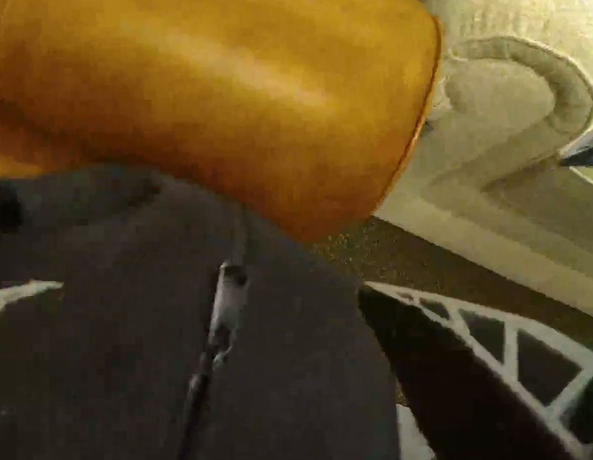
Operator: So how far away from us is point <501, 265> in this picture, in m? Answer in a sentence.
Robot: From where the picture was taken, point <501, 265> is about 1.079 metres away.
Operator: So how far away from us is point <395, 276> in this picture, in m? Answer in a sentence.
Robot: From where the picture was taken, point <395, 276> is about 1.124 metres away.
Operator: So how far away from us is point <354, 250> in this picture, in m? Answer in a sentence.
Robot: From where the picture was taken, point <354, 250> is about 1.102 metres away.
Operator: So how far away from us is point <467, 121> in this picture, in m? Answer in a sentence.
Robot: From where the picture was taken, point <467, 121> is about 0.656 metres away.
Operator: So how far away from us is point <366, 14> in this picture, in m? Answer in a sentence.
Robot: From where the picture was taken, point <366, 14> is about 0.384 metres away.
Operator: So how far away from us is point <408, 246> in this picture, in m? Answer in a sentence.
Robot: From where the picture was taken, point <408, 246> is about 1.153 metres away.
